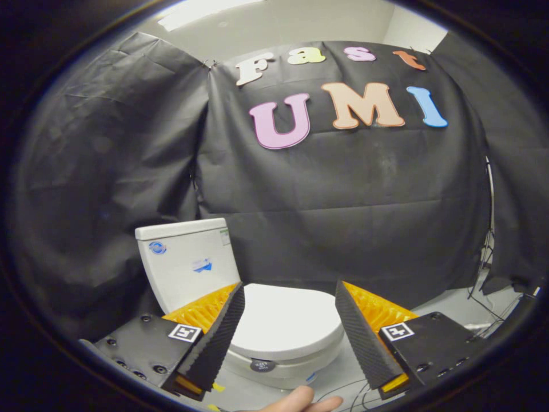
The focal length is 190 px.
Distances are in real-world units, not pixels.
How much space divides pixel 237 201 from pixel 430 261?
97.5 centimetres

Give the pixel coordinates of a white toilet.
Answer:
(267,320)

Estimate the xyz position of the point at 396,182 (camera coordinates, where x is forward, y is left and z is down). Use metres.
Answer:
(0.640, -0.487, -0.117)

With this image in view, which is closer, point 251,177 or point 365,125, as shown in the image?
point 365,125

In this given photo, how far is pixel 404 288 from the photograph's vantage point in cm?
62.6

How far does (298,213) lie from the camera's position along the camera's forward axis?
0.791m

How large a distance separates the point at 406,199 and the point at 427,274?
42.7 cm

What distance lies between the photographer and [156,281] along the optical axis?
43.0 cm

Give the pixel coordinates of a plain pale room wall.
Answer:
(290, 23)

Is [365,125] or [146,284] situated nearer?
[146,284]

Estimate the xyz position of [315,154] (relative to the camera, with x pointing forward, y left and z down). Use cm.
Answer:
(75.2, -16.8, -25.0)

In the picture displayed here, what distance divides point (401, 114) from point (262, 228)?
0.893 metres

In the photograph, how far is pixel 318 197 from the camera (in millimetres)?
755

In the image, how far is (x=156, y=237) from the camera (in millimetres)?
476

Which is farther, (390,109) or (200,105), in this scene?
(200,105)

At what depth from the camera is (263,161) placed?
84.3 cm

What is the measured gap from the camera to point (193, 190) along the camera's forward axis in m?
0.907

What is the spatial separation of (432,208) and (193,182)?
1.157m

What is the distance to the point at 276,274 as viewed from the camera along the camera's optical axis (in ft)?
2.742
